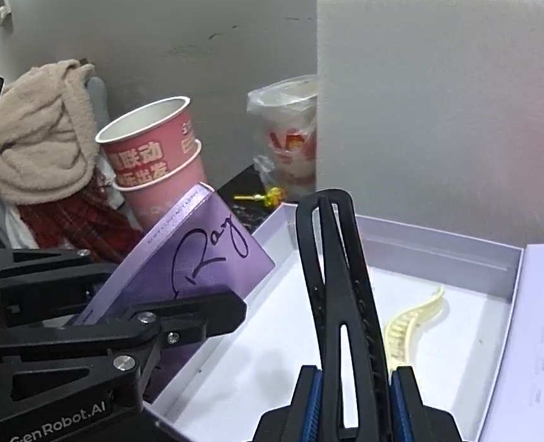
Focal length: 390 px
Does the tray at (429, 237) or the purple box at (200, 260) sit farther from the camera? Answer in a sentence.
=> The tray lies farther out.
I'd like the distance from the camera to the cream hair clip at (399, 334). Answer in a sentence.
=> Its depth is about 26.1 centimetres.
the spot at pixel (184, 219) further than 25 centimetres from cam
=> No
